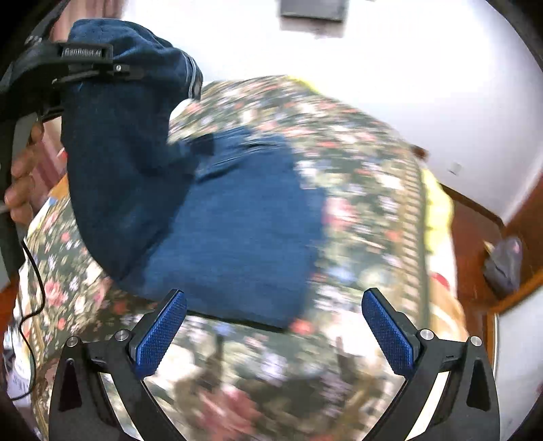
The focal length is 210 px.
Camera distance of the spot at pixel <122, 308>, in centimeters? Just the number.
19.5

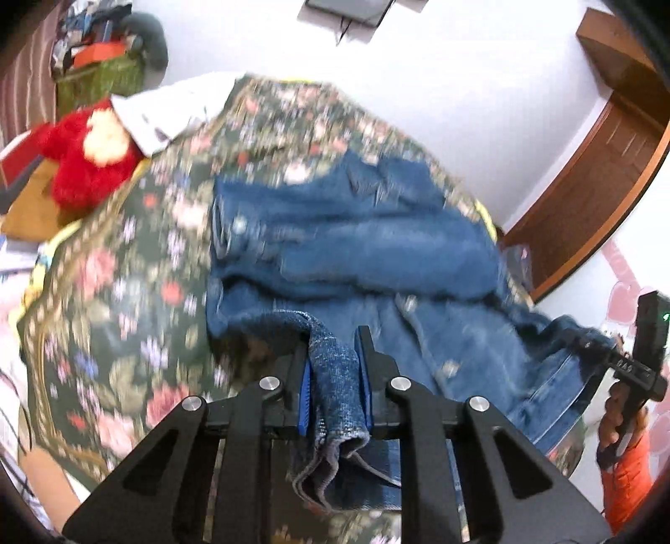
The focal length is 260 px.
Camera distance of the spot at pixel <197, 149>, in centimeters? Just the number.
34.1

